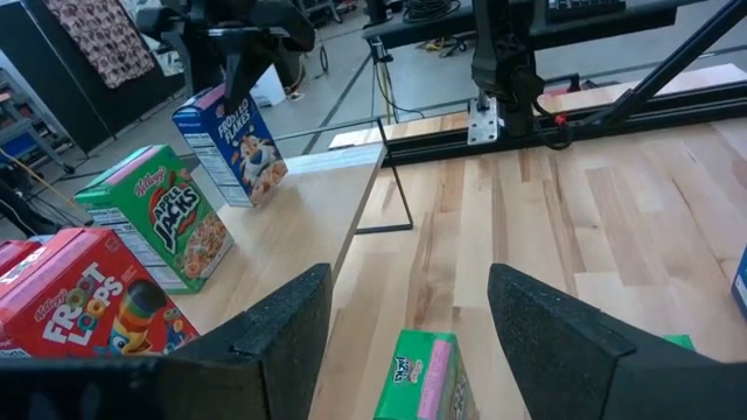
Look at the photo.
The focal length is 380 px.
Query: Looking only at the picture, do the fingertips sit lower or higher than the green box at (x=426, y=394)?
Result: Higher
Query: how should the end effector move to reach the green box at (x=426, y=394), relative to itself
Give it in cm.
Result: 2.1 cm right, 13.1 cm down, 8.6 cm forward
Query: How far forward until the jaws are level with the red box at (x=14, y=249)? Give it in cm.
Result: Around 11.8 cm
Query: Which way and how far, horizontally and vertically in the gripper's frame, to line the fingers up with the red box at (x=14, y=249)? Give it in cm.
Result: 24.0 cm left, 4.7 cm down
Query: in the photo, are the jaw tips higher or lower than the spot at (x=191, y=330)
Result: Higher
